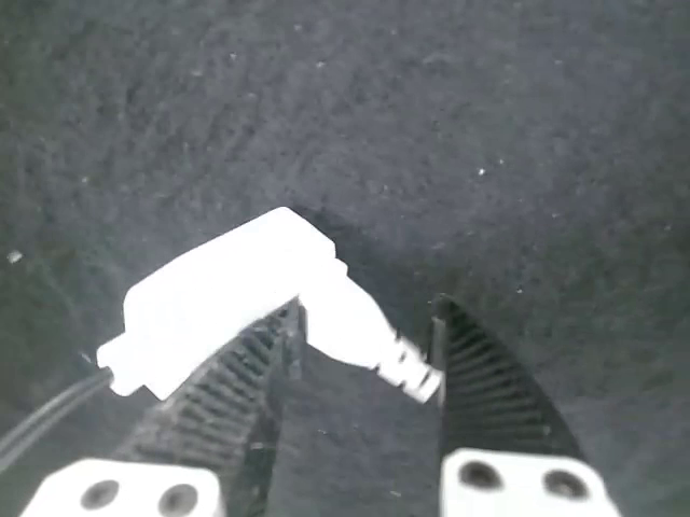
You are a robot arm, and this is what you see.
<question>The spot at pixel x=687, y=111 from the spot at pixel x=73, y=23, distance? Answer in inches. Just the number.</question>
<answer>5.6</answer>
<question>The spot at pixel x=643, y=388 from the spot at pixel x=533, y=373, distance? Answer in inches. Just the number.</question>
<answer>1.4</answer>
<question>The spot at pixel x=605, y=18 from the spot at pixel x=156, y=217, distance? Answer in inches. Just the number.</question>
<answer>4.5</answer>
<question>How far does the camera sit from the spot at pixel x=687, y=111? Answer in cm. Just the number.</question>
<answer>11.5</answer>
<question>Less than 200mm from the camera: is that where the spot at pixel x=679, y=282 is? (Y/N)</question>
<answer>Y</answer>
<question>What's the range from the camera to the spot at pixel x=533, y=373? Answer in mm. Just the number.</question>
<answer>148</answer>
